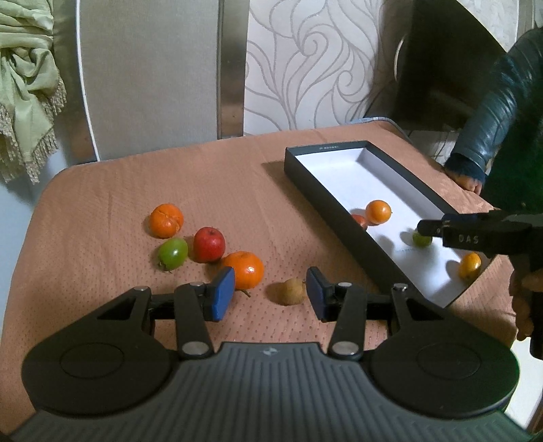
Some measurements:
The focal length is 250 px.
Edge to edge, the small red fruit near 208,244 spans 3.3 cm.
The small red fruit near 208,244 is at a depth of 23.9 cm.
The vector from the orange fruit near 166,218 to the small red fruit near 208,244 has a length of 6.3 cm.
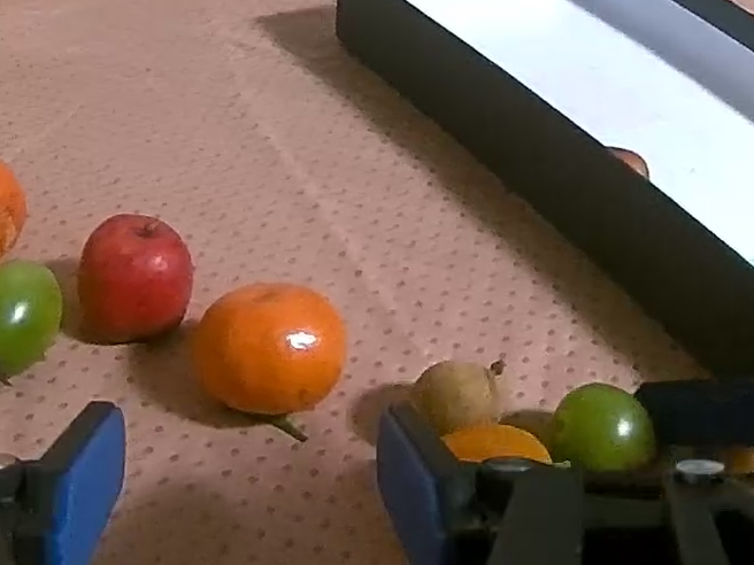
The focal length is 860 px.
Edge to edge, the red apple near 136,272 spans 3.2 cm.
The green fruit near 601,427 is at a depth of 19.8 cm.
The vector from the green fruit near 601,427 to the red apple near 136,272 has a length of 12.9 cm.
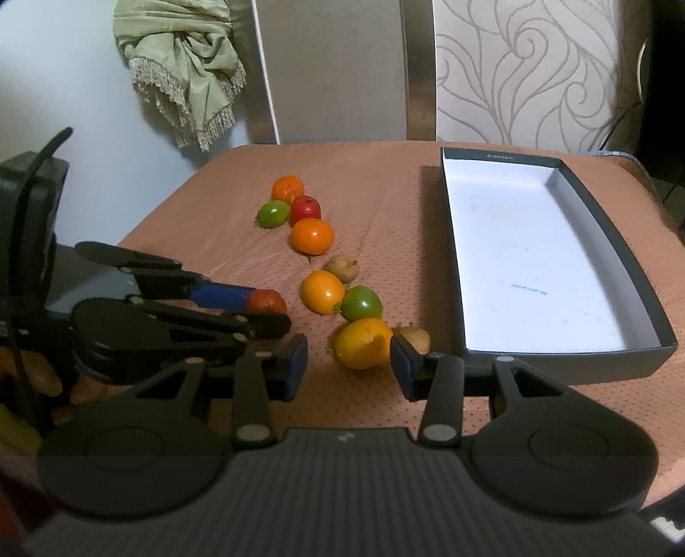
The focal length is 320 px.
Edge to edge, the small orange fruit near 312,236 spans 4.0 cm.
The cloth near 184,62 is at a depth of 43.7 cm.
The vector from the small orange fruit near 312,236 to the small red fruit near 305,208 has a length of 5.2 cm.
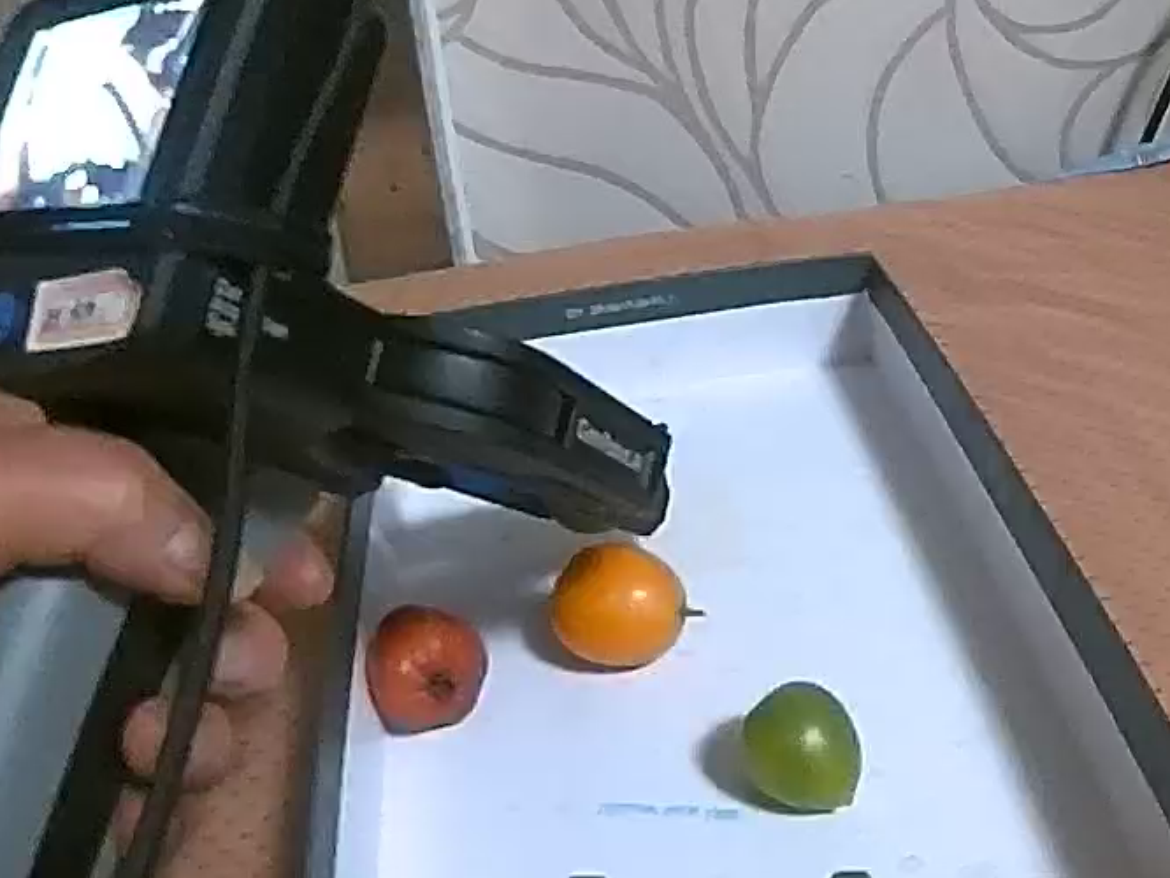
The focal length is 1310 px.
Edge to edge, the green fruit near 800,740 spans 2.5 cm.
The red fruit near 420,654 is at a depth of 31.3 cm.
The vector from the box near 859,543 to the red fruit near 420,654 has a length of 13.6 cm.
